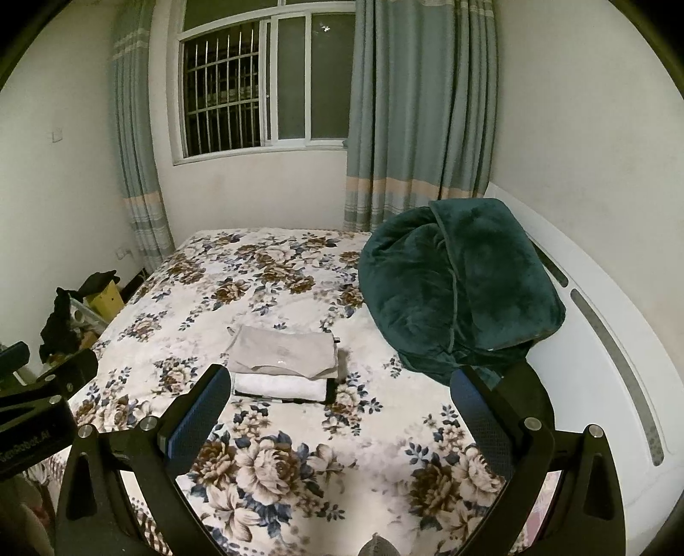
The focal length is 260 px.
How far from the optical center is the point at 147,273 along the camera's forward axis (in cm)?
193.7

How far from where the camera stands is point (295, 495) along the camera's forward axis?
464 millimetres

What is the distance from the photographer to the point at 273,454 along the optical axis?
21.61 inches

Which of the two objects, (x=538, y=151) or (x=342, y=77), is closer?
(x=538, y=151)

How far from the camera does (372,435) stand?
60.0 cm

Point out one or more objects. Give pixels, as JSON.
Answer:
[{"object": "white headboard", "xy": [607, 325]}]

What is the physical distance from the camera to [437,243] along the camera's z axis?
88.7 cm

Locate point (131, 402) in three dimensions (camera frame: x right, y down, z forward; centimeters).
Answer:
(-67.2, 37.0, 59.6)

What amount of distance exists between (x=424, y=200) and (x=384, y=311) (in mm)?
889

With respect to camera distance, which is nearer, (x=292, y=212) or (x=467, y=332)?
(x=467, y=332)

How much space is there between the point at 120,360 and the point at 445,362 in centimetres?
116.1

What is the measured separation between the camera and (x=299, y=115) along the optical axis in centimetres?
136.9

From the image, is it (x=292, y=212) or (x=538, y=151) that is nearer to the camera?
(x=538, y=151)

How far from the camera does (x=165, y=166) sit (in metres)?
1.433

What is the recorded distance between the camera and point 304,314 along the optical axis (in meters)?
0.955

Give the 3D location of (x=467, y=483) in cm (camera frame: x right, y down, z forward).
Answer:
(32.0, 48.2, 45.5)

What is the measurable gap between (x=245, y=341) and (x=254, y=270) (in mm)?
530

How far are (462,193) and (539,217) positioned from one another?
583mm
